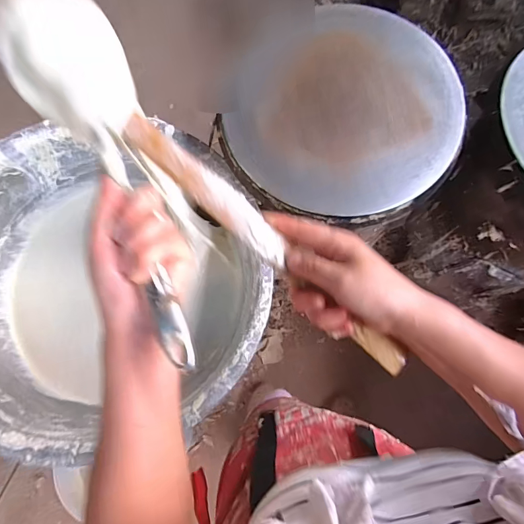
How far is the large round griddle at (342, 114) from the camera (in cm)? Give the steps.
Opposite edges: (217, 115), (466, 115)
Actual size ≈ 38.1 cm
Size in pixels = 466 - 217 = 249 px
Focal length ≈ 380 px
Distance from the camera = focal length × actual size / size in pixels = 380 × 38.1 / 249 = 58.1 cm
